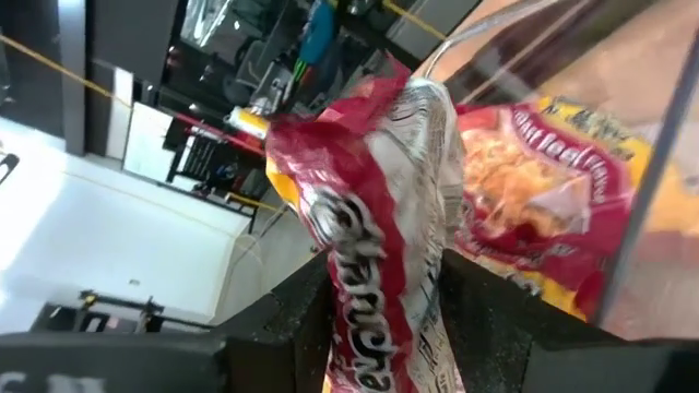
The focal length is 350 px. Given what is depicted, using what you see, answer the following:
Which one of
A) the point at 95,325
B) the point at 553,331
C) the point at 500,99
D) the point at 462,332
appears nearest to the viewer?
the point at 553,331

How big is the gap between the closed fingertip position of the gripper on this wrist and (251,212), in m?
4.451

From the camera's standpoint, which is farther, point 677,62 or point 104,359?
point 677,62

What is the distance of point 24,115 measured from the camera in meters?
3.345

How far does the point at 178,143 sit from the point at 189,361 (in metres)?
2.103

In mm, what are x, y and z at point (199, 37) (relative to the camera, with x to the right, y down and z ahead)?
(-1337, -1417, 3059)

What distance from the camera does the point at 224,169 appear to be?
2.079 m

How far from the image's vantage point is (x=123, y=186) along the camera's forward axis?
378.3 centimetres

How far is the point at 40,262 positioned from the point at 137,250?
0.792 meters

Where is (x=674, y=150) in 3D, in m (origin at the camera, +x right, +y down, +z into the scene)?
(0.172, -0.027, 0.187)

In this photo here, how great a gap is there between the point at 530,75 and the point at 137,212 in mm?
4312

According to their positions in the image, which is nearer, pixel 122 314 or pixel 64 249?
pixel 122 314

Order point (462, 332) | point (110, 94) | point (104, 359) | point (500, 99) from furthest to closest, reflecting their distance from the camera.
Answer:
point (110, 94), point (500, 99), point (462, 332), point (104, 359)

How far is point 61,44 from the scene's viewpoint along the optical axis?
2.941 metres

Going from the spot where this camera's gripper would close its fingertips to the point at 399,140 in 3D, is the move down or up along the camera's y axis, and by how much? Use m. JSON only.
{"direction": "up", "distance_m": 0.033}

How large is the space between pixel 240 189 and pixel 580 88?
7.215 ft

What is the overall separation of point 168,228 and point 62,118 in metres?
1.450

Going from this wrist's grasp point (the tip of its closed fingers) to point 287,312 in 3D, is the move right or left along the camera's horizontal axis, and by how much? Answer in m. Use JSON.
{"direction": "left", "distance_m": 0.022}

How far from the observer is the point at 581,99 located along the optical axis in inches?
9.66

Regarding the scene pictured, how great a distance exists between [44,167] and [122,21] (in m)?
1.746

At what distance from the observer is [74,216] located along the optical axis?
3519mm

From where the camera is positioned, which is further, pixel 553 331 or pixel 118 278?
pixel 118 278

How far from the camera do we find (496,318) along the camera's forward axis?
68 millimetres

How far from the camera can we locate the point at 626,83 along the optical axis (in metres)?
0.222

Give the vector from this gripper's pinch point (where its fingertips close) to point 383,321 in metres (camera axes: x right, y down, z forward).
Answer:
(-0.003, 0.009, -0.027)

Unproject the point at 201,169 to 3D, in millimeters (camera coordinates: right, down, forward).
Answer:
(-890, -179, 2075)

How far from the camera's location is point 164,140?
1890 mm
